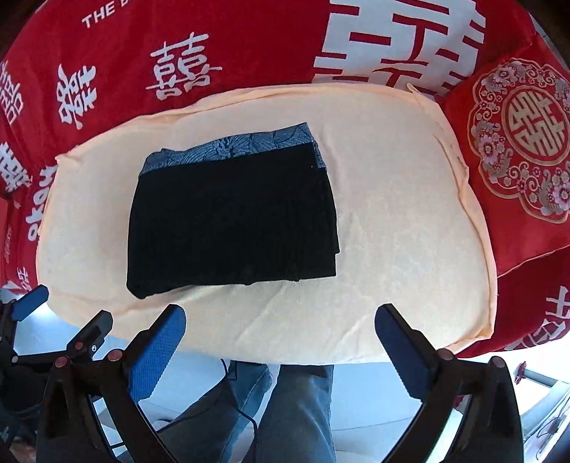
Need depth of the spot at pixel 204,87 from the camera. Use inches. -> Around 14.1 inches.
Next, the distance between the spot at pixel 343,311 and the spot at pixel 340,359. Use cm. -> Estimated: 7.5 centimeters.
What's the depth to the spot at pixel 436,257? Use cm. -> It's about 28.0 centimeters away.
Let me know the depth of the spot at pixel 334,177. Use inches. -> Close to 12.7 inches.
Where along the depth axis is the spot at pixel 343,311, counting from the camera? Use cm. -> Estimated at 28.0 centimeters.
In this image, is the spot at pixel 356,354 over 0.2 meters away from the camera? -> yep
